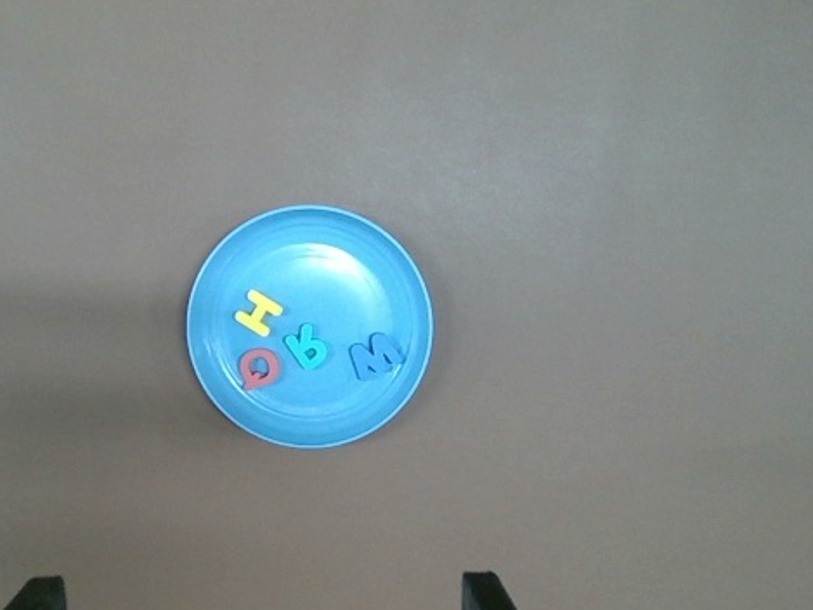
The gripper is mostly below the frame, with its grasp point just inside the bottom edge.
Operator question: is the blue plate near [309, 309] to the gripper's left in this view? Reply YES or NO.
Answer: NO
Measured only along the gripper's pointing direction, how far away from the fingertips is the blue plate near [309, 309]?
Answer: 40.1 cm
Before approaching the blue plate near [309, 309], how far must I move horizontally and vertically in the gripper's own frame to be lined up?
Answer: 1.3 cm right, 3.8 cm up
